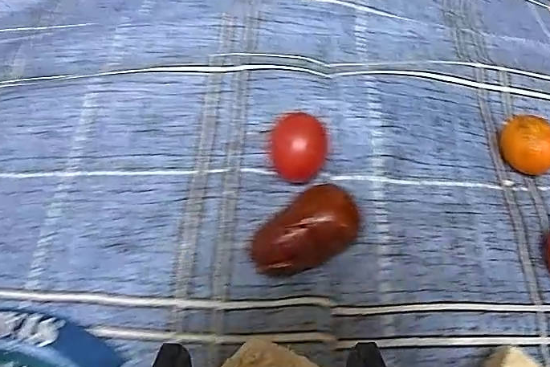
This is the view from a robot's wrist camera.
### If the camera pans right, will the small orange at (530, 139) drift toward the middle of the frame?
yes

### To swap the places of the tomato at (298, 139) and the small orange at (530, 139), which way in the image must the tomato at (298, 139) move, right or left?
right

